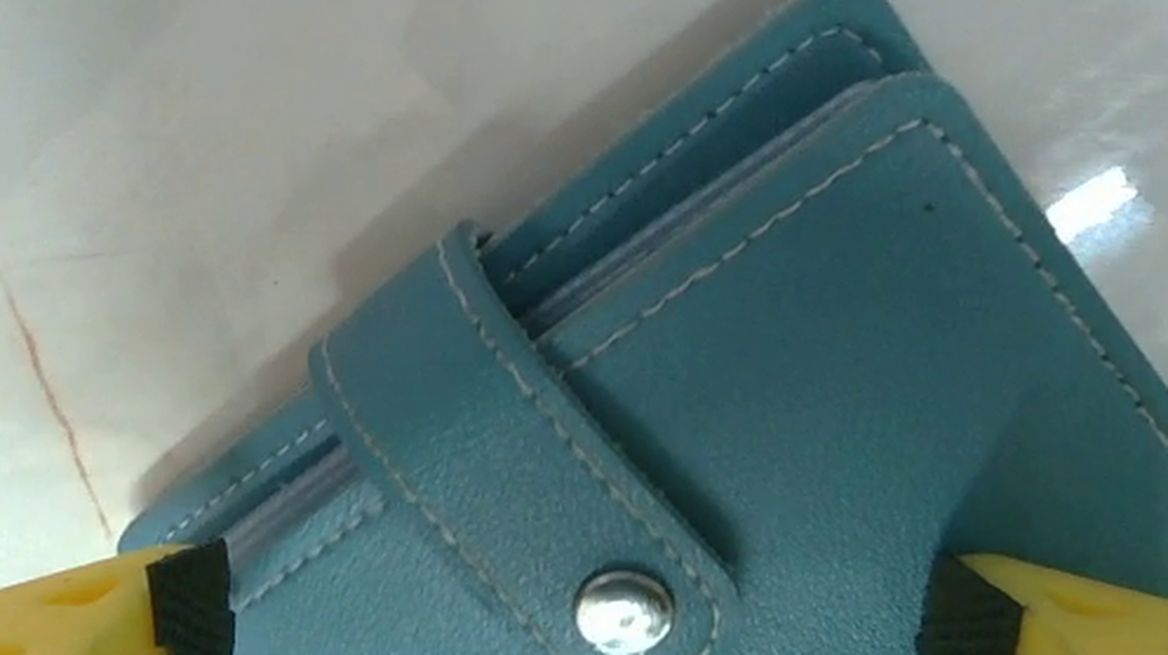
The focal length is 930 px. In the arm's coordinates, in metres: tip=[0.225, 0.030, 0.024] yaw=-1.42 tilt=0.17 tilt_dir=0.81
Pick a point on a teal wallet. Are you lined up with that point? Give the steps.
Teal wallet: pixel (760, 412)
Where the gripper would land: (579, 597)
Offset right in the picture ≈ 0.016 m
Offset up in the picture ≈ 0.022 m
Picture right, in the arm's axes = (cos(yaw), sin(yaw)) = (cos(-1.42), sin(-1.42)) = (0.150, -0.989)
Picture up, in the arm's axes = (-sin(yaw), cos(yaw)) = (0.989, 0.150)
Move = offset right × picture right + offset up × picture up = 0.016 × (0.150, -0.989) + 0.022 × (0.989, 0.150) = (0.024, -0.013) m
Goal = tip + move = (0.225, 0.030) + (0.024, -0.013) = (0.249, 0.017) m
Length of the move = √(0.024² + (-0.013)²) = 0.027 m
Lined up (within 0.02 m)? 0.027 ≥ 0.02, so no
